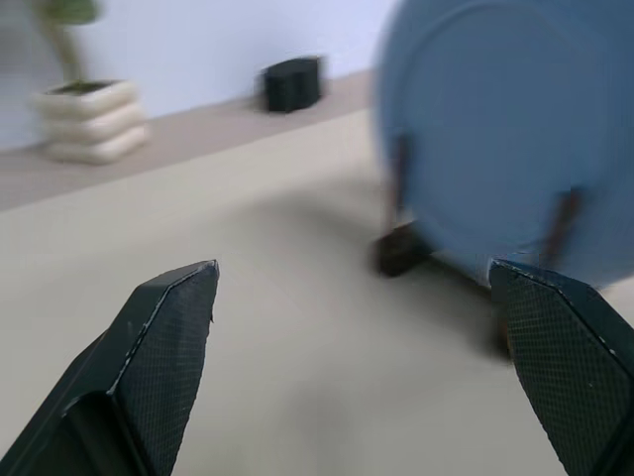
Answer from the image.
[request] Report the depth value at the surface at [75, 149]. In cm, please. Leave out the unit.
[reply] 45.5
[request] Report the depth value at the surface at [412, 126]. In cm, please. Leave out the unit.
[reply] 22.3
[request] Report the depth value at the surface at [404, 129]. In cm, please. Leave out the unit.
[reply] 22.7
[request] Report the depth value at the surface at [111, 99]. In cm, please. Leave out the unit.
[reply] 44.9
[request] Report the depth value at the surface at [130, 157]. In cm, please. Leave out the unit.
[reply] 47.4
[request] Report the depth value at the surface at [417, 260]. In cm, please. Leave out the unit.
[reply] 26.5
